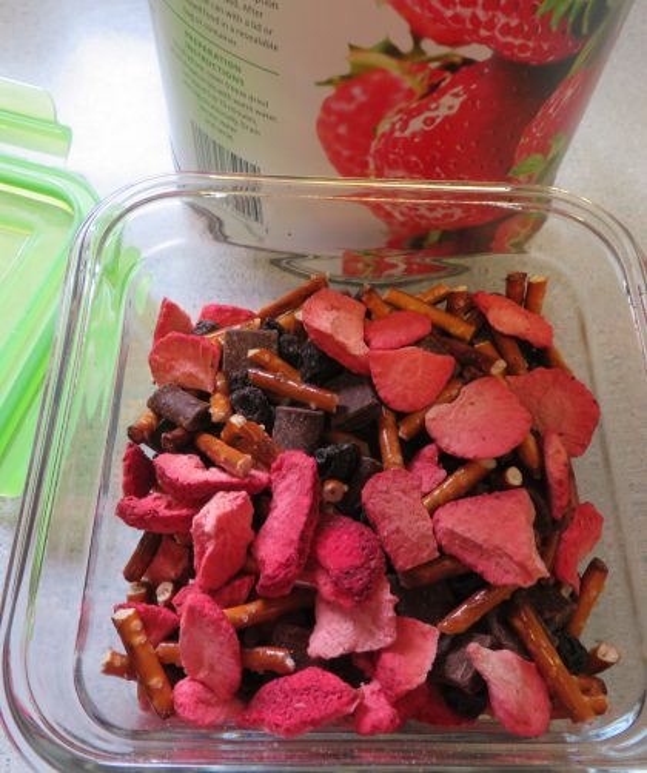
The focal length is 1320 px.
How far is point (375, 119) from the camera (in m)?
0.360
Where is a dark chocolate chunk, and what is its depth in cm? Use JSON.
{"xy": [179, 407], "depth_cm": 35.6}
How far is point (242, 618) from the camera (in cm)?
32.5
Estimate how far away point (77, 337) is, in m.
0.368
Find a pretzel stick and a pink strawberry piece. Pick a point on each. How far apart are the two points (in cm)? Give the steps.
Pretzel stick: pixel (549, 662), depth ≈ 32.5 cm
Pink strawberry piece: pixel (287, 524), depth ≈ 32.7 cm
Difference across the image ≈ 7.3 cm
Depth difference = 32.7 - 32.5 = 0.2 cm
Total distance = √(difference across the image² + depth difference²) = √(7.3² + 0.2²) = 7.3 cm
